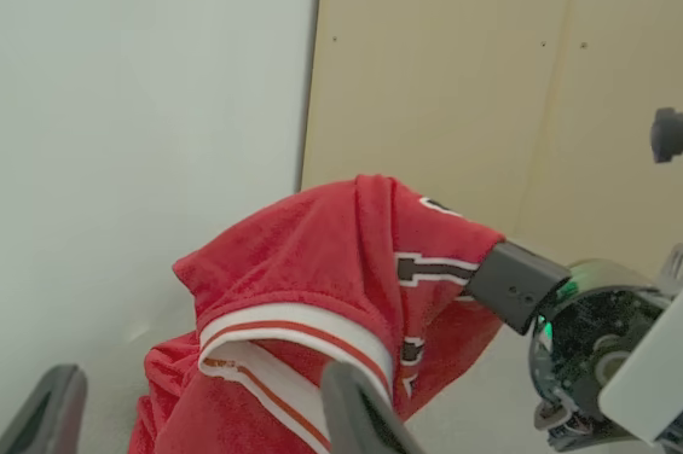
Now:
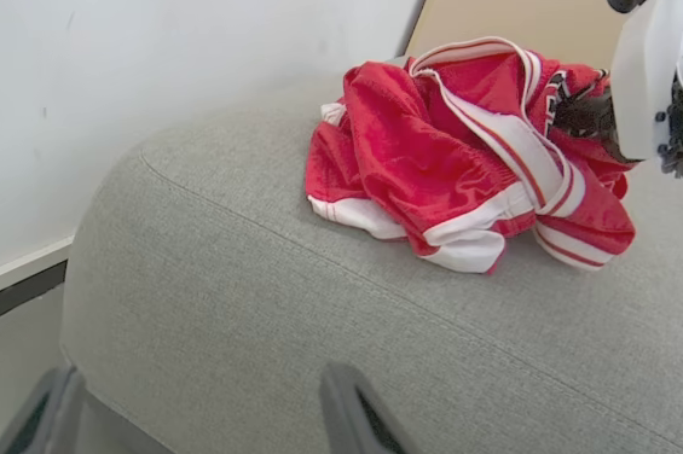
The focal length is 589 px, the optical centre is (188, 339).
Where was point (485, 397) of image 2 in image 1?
out of view
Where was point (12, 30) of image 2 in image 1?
out of view
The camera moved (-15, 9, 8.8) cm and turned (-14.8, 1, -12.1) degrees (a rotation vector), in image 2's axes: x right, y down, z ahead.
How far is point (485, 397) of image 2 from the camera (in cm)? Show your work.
Same point in image 1: out of view, so can't triangulate
Depth ≈ 36.0 cm
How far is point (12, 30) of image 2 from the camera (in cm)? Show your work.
Same point in image 1: out of view, so can't triangulate
Depth ≈ 57.1 cm
